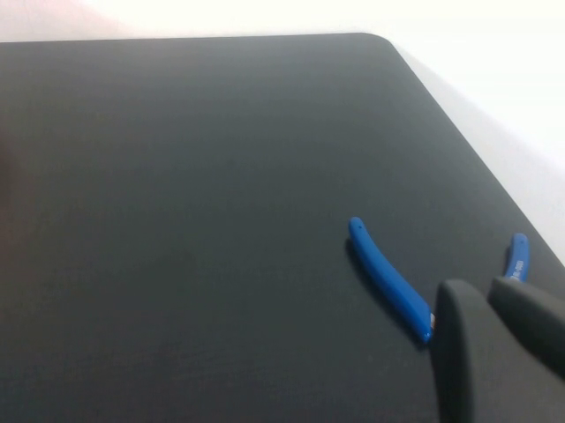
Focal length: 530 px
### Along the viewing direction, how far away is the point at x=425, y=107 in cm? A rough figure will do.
43

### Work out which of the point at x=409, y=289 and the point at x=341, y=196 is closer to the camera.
point at x=409, y=289

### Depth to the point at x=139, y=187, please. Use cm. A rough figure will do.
32

